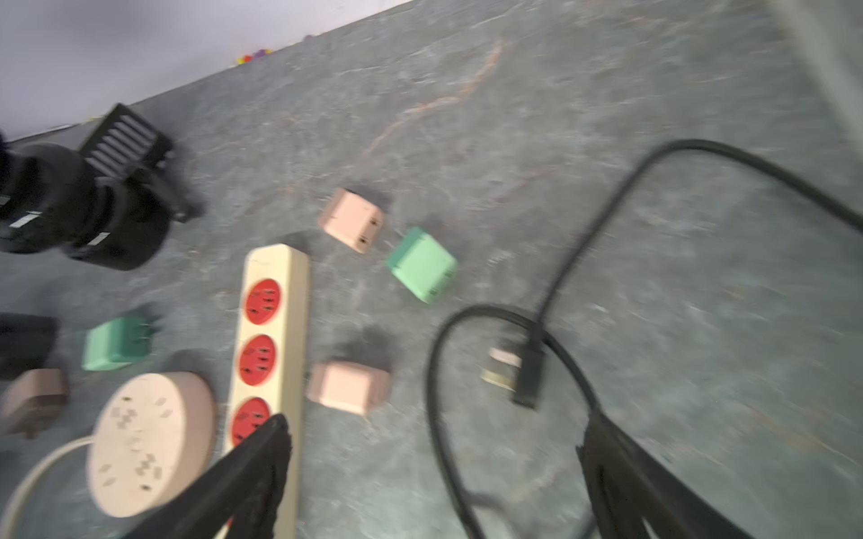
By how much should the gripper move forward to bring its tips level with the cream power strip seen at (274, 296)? 0.157 metres.
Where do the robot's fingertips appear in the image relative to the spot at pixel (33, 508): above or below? Above.
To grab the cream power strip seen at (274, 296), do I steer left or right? Left.
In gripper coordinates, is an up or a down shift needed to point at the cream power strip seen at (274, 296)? Down.
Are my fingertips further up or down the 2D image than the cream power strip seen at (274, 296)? Down.
